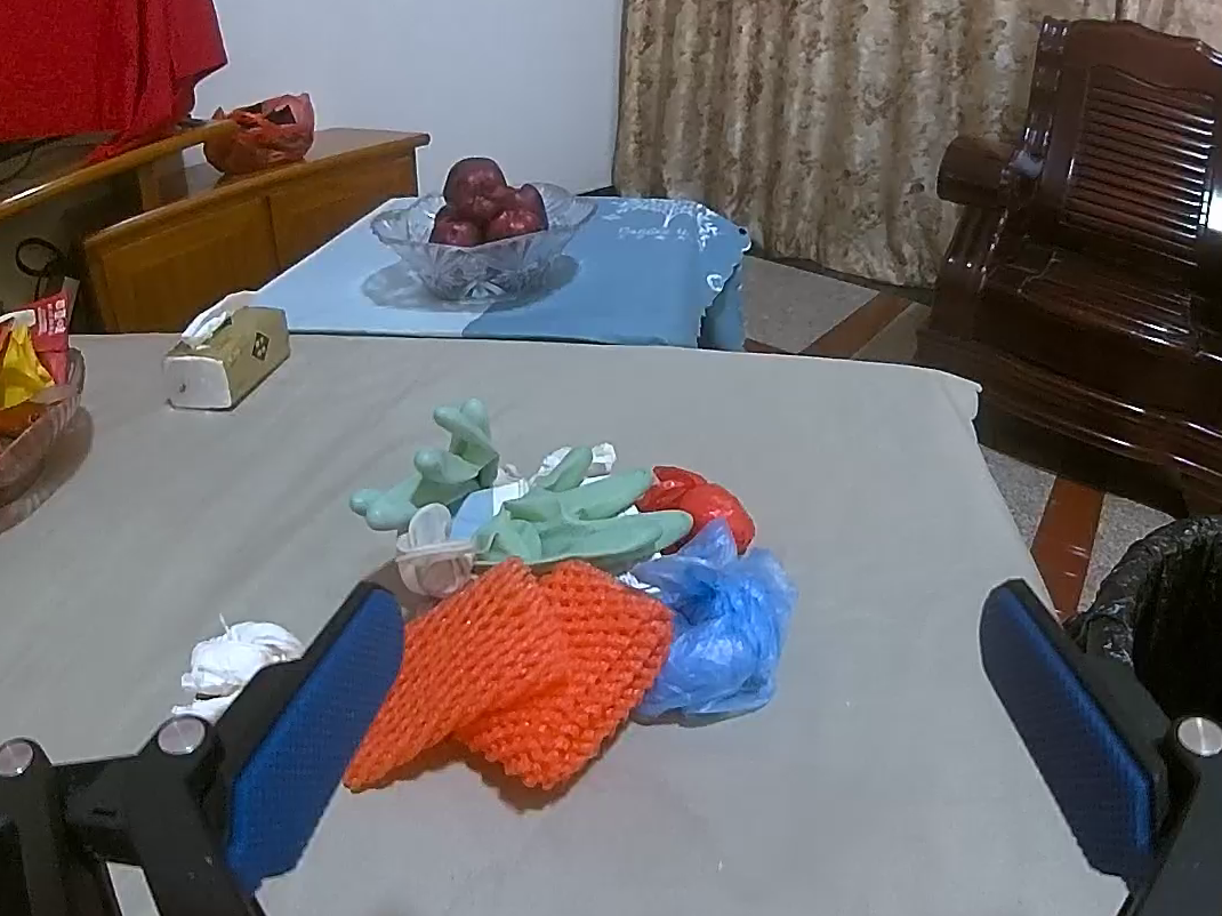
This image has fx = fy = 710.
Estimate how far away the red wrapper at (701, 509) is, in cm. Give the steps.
Real size ≈ 6.5 cm
Edges: (638, 508), (746, 510)
Size in the image = √((746 - 638)² + (510 - 508)²) = 108 px
Distance from the camera = focal length × real size / size in the image = 710 × 6.5 / 108 = 42.7 cm
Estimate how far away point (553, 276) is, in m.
0.845
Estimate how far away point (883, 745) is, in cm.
31.0
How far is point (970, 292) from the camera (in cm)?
135.6
